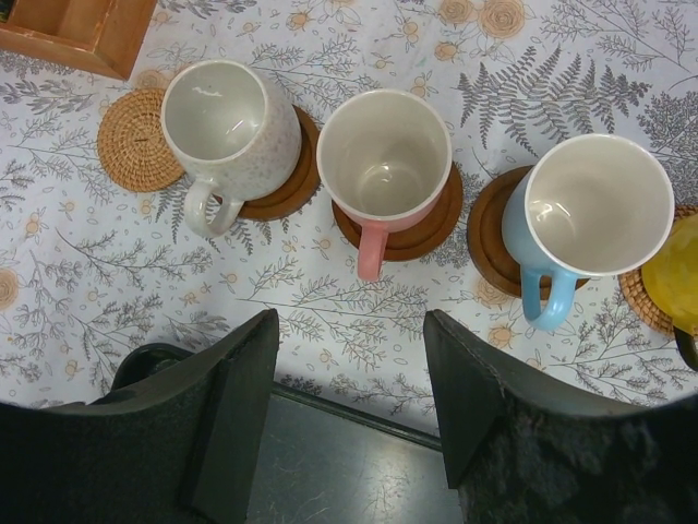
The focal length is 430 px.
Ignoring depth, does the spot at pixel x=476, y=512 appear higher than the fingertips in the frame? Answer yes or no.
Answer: No.
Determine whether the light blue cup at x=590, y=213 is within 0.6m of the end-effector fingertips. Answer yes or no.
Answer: yes
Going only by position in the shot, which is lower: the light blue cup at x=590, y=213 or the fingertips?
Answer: The fingertips are lower in the shot.
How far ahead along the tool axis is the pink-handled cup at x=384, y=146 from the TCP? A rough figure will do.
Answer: The pink-handled cup at x=384, y=146: 20cm.
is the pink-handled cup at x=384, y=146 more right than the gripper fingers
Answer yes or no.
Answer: yes
